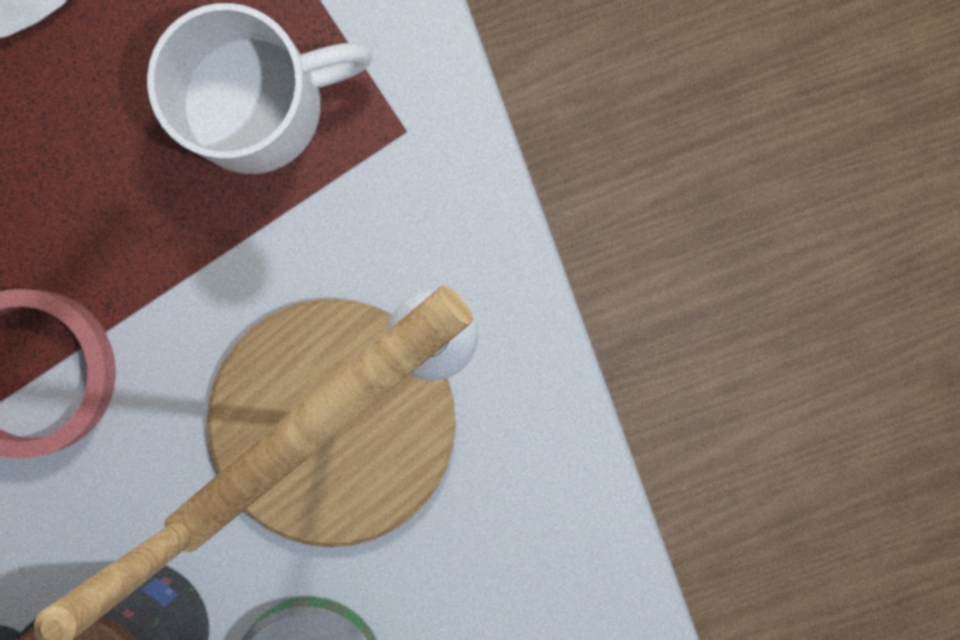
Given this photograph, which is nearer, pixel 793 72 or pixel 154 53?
pixel 154 53

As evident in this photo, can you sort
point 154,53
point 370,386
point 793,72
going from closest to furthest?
point 370,386 → point 154,53 → point 793,72

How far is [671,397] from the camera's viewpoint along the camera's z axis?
4.614 ft

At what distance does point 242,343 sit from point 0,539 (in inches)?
7.19

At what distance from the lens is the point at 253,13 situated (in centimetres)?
70.3

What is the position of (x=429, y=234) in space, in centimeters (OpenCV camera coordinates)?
(-2.9, -4.9, 78.5)

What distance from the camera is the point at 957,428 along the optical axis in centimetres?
140.6

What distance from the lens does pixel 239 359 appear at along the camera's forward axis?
2.532 ft

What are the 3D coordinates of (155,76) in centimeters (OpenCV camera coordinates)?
(-16.9, -12.6, 70.7)

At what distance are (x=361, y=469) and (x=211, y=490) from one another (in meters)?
0.40

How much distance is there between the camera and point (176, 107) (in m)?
0.75

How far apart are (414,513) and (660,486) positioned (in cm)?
67.3

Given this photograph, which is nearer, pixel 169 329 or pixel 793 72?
pixel 169 329

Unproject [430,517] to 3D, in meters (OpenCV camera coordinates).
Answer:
(-0.029, 0.114, 0.786)

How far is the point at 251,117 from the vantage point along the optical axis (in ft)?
2.56

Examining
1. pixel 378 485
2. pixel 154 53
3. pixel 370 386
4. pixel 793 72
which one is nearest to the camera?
pixel 370 386

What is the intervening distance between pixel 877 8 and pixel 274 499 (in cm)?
92.5

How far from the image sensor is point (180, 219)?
2.575 ft

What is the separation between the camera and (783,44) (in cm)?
140.4

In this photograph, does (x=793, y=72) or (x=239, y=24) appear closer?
(x=239, y=24)

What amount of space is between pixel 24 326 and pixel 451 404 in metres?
0.25

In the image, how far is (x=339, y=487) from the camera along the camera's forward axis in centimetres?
77.2

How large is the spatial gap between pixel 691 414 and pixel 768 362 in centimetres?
9.6
